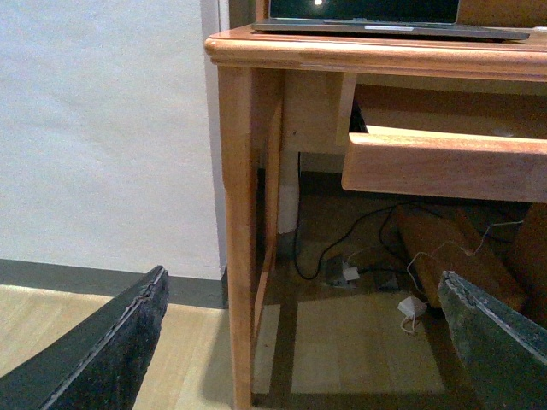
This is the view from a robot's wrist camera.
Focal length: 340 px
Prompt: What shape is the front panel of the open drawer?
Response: A long rectangle

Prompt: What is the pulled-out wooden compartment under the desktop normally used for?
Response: It is a drawer, used for storing small items.

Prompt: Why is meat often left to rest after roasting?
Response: So it keeps its juices

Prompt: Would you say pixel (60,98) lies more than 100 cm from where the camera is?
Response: nope

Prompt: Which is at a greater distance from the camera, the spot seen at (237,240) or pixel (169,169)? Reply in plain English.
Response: Pixel (169,169) is the farther one.

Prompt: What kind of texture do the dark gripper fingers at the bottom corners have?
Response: Ridged, with parallel grooves

